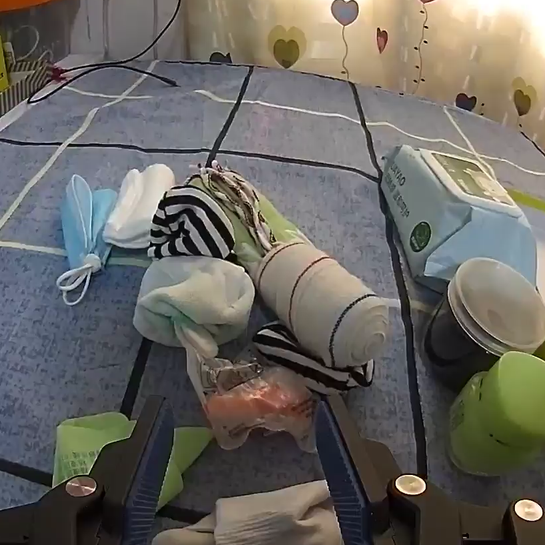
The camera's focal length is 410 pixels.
From the camera's viewpoint, the farther of the rolled beige cloth located at (x=321, y=299) and the blue face mask located at (x=84, y=219) is the blue face mask.
The physical width of the rolled beige cloth located at (x=321, y=299) comes out to 1.8 inches.
The real-world distance between the blue face mask located at (x=84, y=219) and the wipes pack located at (x=451, y=209) is approximately 10.1 inches.
Between the pale green sock located at (x=194, y=299) and the wipes pack located at (x=451, y=209), the one more in the foreground is the pale green sock.
